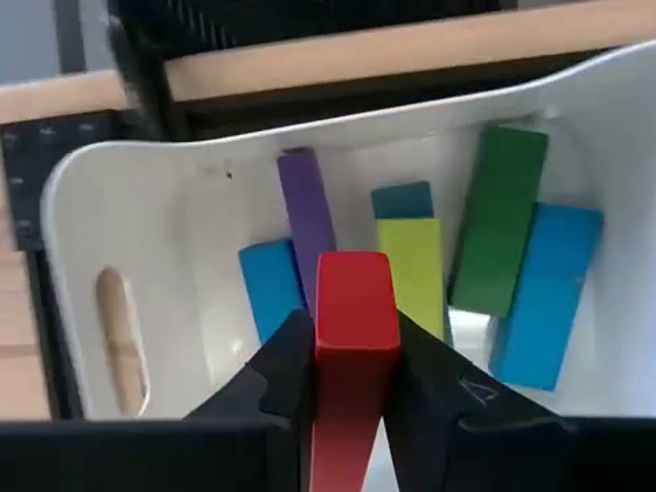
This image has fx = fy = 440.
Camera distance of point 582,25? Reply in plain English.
The estimated depth of point 582,25 from the camera is 0.181 meters.
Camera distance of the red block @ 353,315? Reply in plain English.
The estimated depth of the red block @ 353,315 from the camera is 0.082 meters.
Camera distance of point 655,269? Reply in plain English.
The estimated depth of point 655,269 from the camera is 0.191 meters.
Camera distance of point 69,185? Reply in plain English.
The estimated depth of point 69,185 from the camera is 0.141 meters.
